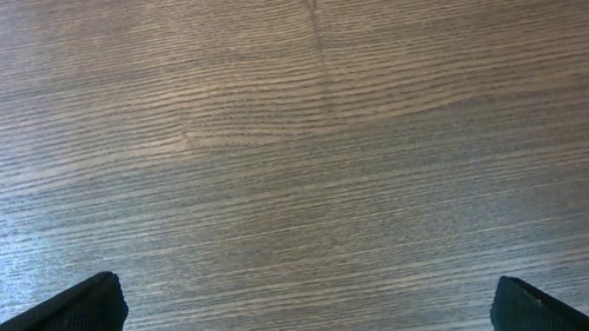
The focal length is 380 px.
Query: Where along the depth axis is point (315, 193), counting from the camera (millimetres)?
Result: Roughly 183 millimetres
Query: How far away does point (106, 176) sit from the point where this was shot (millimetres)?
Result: Roughly 187 millimetres
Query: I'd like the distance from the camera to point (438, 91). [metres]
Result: Roughly 0.196 metres
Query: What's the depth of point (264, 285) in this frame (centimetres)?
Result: Roughly 17.2 centimetres
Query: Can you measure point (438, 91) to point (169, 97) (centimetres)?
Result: Roughly 14.0 centimetres
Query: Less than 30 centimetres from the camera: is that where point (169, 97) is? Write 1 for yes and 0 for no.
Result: 1
